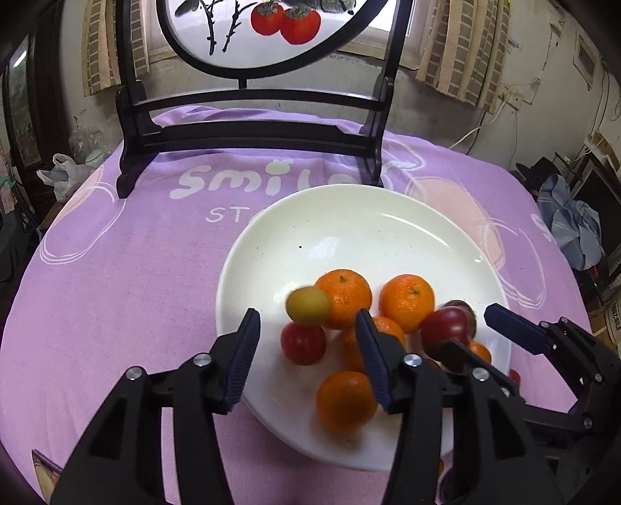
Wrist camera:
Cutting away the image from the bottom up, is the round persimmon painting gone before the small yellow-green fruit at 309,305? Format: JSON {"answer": "no"}
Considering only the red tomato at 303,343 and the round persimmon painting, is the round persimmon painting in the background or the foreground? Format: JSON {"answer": "the background"}
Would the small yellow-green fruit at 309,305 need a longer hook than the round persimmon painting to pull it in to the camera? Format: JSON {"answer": "no"}
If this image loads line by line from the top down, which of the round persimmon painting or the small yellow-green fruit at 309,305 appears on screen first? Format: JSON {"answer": "the round persimmon painting"}
